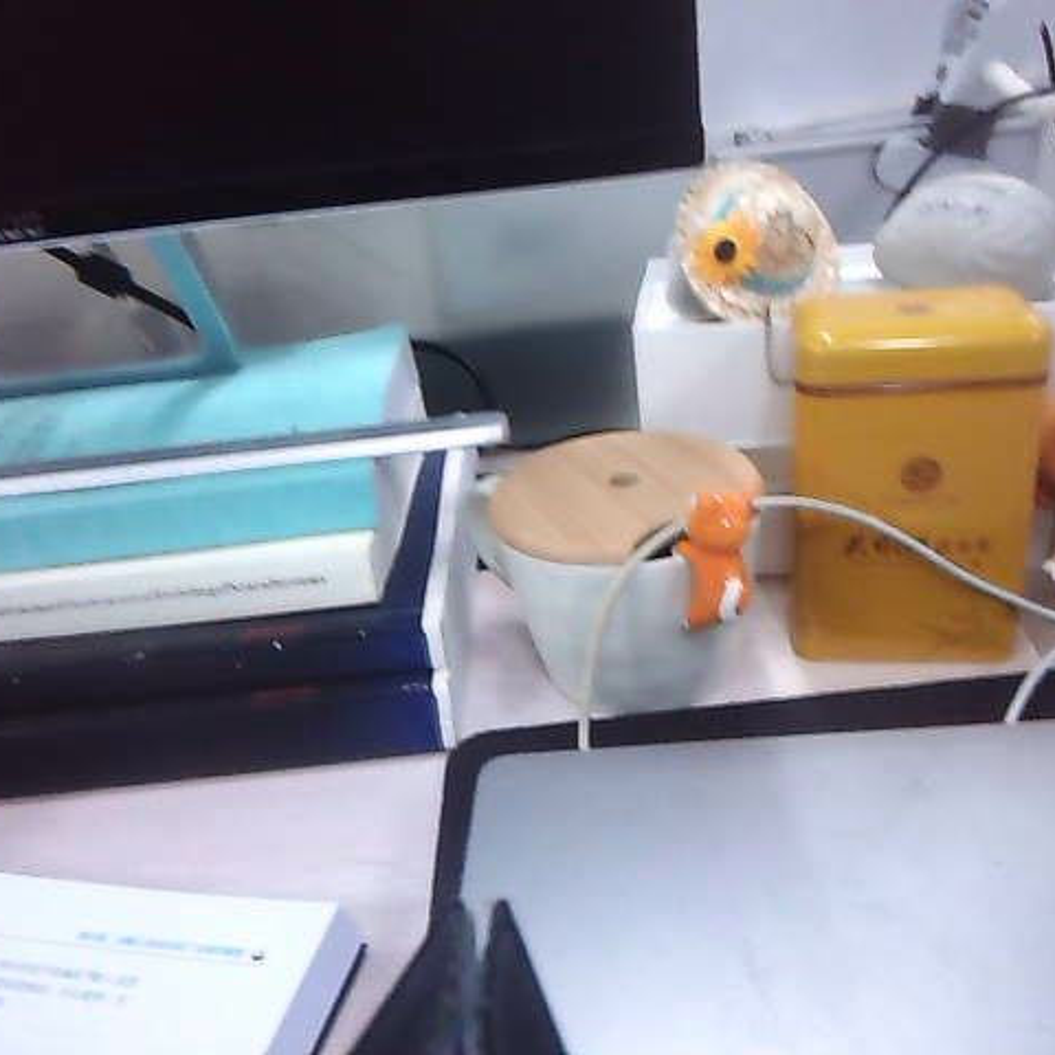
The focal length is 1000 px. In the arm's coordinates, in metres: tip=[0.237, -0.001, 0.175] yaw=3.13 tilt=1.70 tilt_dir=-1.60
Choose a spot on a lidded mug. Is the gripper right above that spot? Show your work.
Lidded mug: at (612, 561)
Where the gripper would land: below the picture
Offset right in the picture ≈ 0.007 m
Offset up in the picture ≈ 0.232 m
Picture right, in the arm's axes = (cos(yaw), sin(yaw)) = (cos(3.13), sin(3.13)) = (-1.000, 0.012)
Picture up, in the arm's axes = (-sin(yaw), cos(yaw)) = (-0.012, -1.000)
Move = offset right × picture right + offset up × picture up = 0.007 × (-1.000, 0.012) + 0.232 × (-0.012, -1.000) = (-0.010, -0.232) m
New position = tip + move = (0.237, -0.001) + (-0.010, -0.232) = (0.227, -0.233) m
Distance to move = √((-0.010)² + (-0.232)²) = 0.232 m
Lined up (within 0.02 m)? 0.232 ≥ 0.02, so no
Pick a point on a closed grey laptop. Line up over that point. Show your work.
Closed grey laptop: at (853, 882)
Where the gripper would land: below the picture
Offset right in the picture ≈ 0.065 m
Offset up in the picture ≈ 0.133 m
Picture right, in the arm's axes = (cos(yaw), sin(yaw)) = (cos(3.13), sin(3.13)) = (-1.000, 0.012)
Picture up, in the arm's axes = (-sin(yaw), cos(yaw)) = (-0.012, -1.000)
Move = offset right × picture right + offset up × picture up = 0.065 × (-1.000, 0.012) + 0.133 × (-0.012, -1.000) = (-0.067, -0.132) m
New position = tip + move = (0.237, -0.001) + (-0.067, -0.132) = (0.170, -0.133) m
Distance to move = √((-0.067)² + (-0.132)²) = 0.148 m
Lined up to begin with (within 0.02 m)? 0.148 ≥ 0.02, so no
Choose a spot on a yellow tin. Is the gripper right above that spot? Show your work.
Yellow tin: at (917, 471)
Where the gripper would land: below the picture
Offset right in the picture ≈ 0.119 m
Offset up in the picture ≈ 0.265 m
Picture right, in the arm's axes = (cos(yaw), sin(yaw)) = (cos(3.13), sin(3.13)) = (-1.000, 0.012)
Picture up, in the arm's axes = (-sin(yaw), cos(yaw)) = (-0.012, -1.000)
Move = offset right × picture right + offset up × picture up = 0.119 × (-1.000, 0.012) + 0.265 × (-0.012, -1.000) = (-0.122, -0.264) m
New position = tip + move = (0.237, -0.001) + (-0.122, -0.264) = (0.115, -0.265) m
Distance to move = √((-0.122)² + (-0.264)²) = 0.291 m
Lined up (within 0.02 m)? 0.291 ≥ 0.02, so no
